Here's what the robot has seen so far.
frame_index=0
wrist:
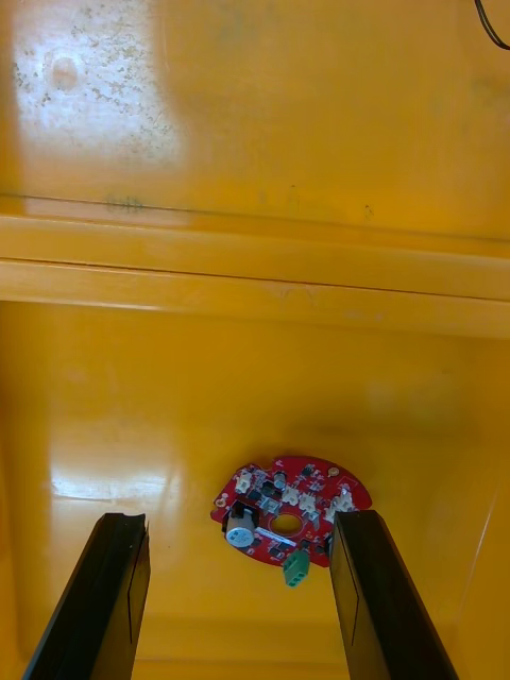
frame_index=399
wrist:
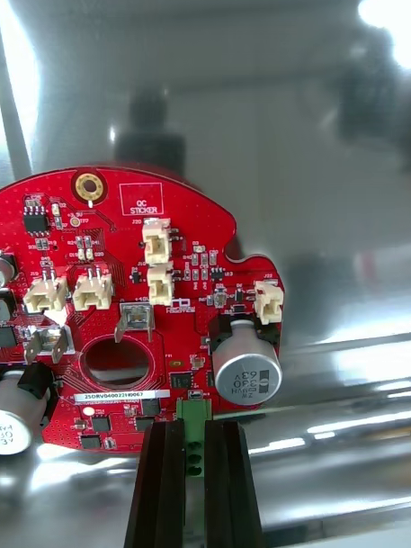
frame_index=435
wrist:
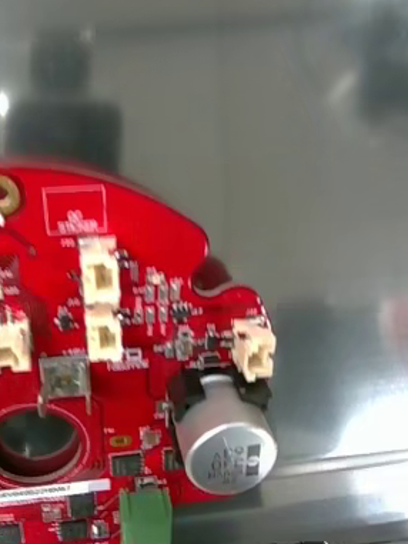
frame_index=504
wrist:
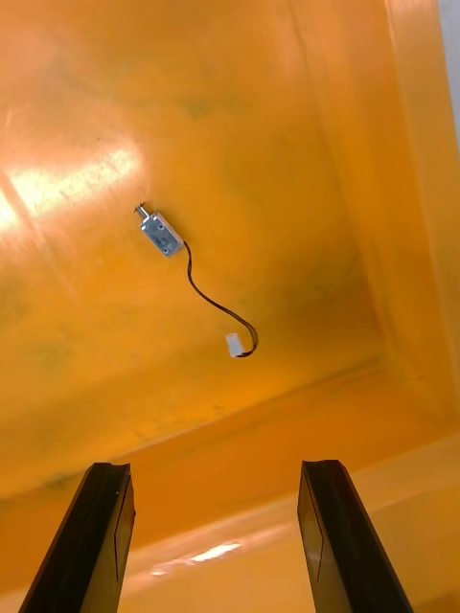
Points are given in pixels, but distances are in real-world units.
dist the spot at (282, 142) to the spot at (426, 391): 14.4 cm
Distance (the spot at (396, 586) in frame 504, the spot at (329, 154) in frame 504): 17.1 cm
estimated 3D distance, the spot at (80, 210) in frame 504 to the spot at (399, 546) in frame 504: 34.5 cm
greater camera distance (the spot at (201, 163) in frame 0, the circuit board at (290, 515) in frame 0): the circuit board at (290, 515) in frame 0
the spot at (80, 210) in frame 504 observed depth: 18.5 cm
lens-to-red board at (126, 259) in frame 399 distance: 9.4 cm
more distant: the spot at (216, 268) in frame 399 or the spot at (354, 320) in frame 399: the spot at (354, 320) in frame 399
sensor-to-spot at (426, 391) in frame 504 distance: 19.0 cm
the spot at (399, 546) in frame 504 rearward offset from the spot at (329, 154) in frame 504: 11.7 cm
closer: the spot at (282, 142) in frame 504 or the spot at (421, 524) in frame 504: the spot at (282, 142) in frame 504
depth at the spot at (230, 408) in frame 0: 23.7 cm
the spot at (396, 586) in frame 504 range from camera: 6.5 cm
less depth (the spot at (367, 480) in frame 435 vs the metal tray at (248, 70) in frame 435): the metal tray at (248, 70) in frame 435
